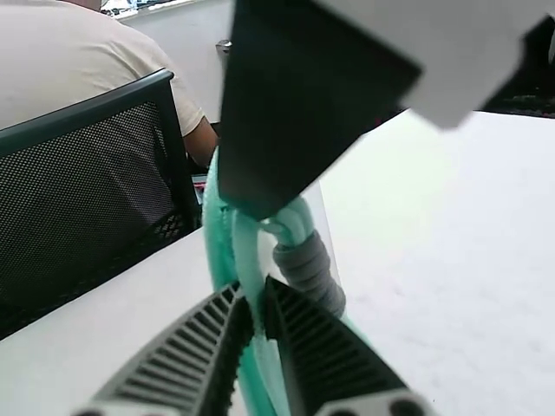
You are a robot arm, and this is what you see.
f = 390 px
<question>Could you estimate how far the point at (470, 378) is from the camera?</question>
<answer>Estimated at 25.9 cm.</answer>
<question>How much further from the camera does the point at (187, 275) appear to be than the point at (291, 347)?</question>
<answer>31.0 cm more distance.</answer>
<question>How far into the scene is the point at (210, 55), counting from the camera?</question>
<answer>I'd estimate 249.3 cm.</answer>
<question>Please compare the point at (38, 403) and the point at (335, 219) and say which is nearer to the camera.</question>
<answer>The point at (38, 403) is the nearer one.</answer>
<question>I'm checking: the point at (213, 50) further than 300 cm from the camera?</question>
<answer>no</answer>
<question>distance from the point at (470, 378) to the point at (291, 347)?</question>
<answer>About 21.4 cm, straight-line.</answer>
